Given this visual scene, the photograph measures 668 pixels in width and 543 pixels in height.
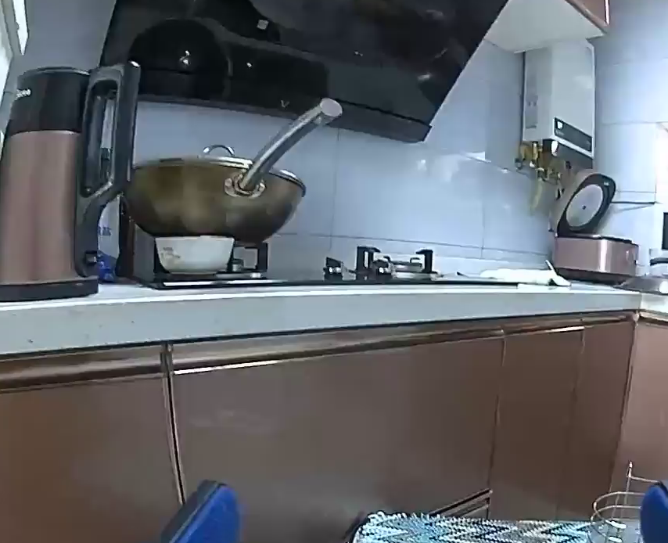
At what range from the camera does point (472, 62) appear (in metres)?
1.49

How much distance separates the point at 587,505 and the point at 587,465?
0.471 feet

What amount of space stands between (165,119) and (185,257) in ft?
1.79

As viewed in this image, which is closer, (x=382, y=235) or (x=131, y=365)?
(x=131, y=365)

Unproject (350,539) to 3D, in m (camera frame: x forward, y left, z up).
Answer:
(0.633, -0.009, -0.392)

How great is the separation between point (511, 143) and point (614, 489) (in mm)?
1217

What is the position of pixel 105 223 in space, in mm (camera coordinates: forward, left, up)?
(704, 368, 86)

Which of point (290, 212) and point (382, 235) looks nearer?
point (290, 212)

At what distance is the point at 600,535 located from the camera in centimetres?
39.2

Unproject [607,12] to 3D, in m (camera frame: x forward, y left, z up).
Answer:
(1.220, -0.815, 0.891)

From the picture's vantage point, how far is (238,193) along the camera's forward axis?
67.4cm

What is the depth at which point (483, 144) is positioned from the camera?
153.1 centimetres

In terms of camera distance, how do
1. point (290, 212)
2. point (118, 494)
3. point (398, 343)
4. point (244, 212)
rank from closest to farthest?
point (118, 494) < point (398, 343) < point (244, 212) < point (290, 212)

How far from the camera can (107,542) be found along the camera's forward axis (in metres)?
0.44

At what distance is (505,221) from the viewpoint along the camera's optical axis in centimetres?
160.6

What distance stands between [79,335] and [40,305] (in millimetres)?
52

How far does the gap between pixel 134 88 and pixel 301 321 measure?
337mm

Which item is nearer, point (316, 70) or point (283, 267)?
point (316, 70)

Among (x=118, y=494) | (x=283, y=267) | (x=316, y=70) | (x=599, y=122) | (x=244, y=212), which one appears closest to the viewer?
(x=118, y=494)

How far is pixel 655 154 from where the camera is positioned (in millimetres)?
1539

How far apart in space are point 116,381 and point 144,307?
0.266 feet

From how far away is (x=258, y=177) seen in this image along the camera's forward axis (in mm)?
652

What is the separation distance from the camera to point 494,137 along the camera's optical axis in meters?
1.56
